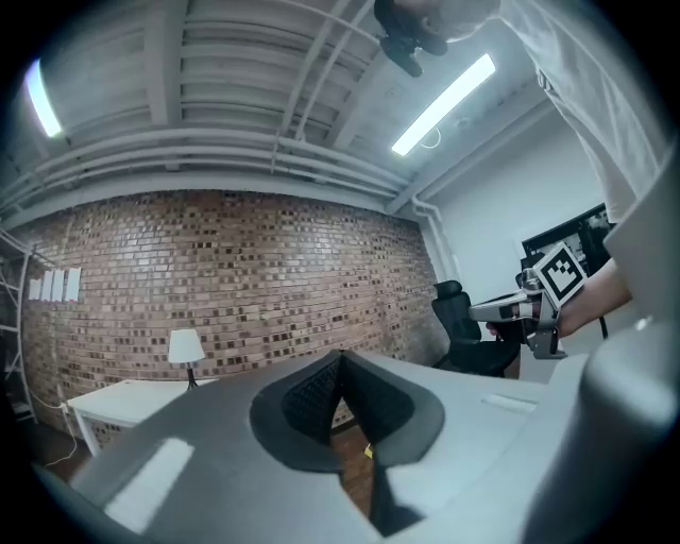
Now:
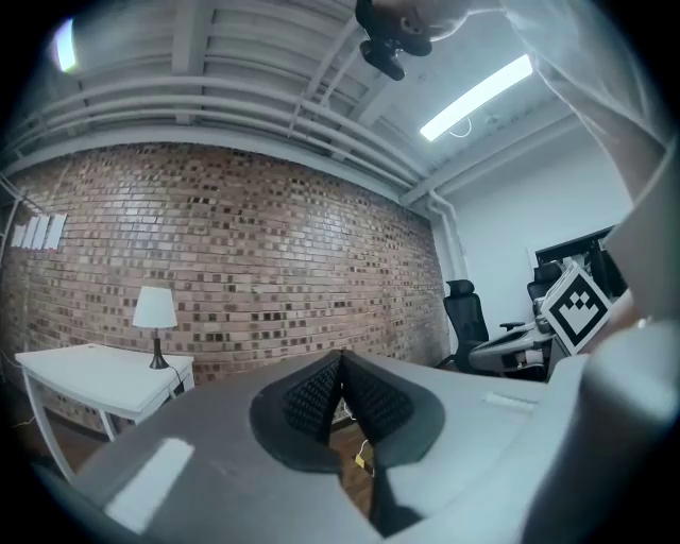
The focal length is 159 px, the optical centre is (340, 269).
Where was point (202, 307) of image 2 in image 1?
[221, 337]
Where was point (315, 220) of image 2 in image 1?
[306, 246]
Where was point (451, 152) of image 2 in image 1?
[429, 156]
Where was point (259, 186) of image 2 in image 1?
[253, 223]
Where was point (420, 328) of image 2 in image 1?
[417, 329]
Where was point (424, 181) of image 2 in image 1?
[405, 189]
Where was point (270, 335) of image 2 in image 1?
[280, 353]
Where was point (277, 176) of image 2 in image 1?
[268, 211]
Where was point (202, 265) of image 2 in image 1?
[215, 302]
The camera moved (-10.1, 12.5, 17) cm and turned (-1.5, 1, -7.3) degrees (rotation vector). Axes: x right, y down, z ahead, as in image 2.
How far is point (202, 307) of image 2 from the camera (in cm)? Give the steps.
Same point in image 1: (221, 337)
Lens distortion: too large to triangulate
Depth ≈ 76.3 cm
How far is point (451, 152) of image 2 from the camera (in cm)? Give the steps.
Same point in image 1: (429, 156)
Lens distortion: too large to triangulate
Depth ≈ 174.6 cm
